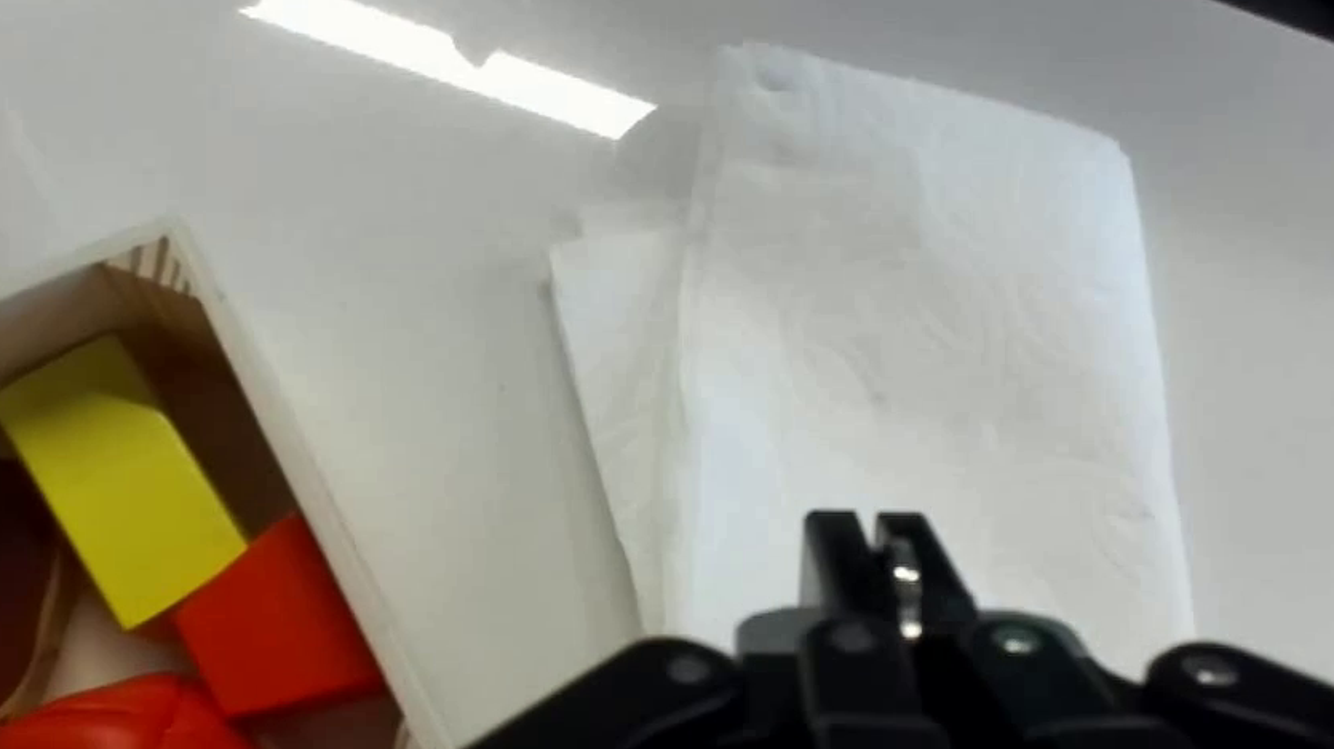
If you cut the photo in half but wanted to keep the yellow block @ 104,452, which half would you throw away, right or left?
right
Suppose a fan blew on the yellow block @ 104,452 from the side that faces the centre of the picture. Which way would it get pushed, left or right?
left
